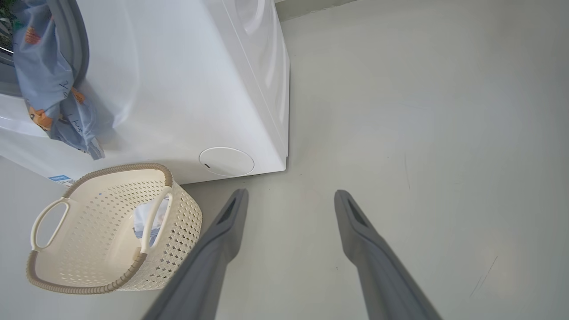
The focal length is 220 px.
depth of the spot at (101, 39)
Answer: 25.0 cm.
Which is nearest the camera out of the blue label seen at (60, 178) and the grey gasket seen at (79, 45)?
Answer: The grey gasket.
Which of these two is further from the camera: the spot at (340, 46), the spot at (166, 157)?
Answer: The spot at (340, 46).
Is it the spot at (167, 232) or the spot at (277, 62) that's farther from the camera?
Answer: The spot at (277, 62).
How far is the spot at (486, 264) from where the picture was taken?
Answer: 30.3 cm.
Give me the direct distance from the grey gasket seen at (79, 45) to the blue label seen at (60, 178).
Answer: 42.1 cm.
